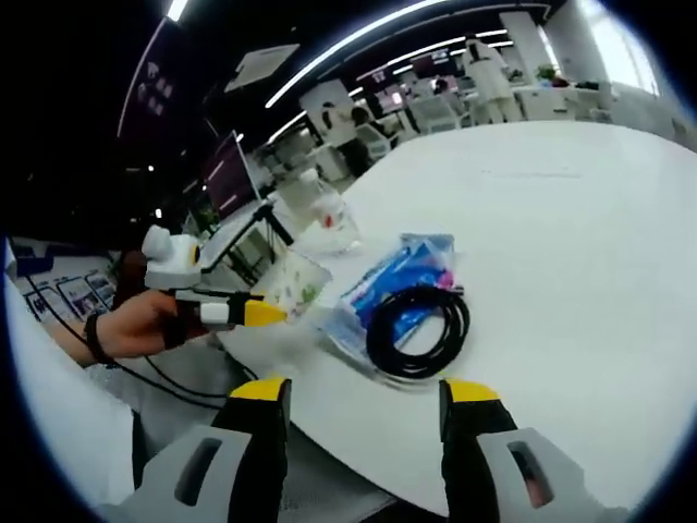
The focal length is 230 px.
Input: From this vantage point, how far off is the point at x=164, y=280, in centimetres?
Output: Roughly 19 cm from the viewpoint.
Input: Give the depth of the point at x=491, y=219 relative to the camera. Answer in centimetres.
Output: I'd say 33 cm.
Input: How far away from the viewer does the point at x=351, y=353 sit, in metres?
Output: I'd estimate 0.25 m.
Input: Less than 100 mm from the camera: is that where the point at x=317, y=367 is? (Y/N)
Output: N
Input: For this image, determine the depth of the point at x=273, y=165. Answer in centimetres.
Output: Roughly 434 cm.
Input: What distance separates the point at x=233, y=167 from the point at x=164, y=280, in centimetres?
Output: About 52 cm.
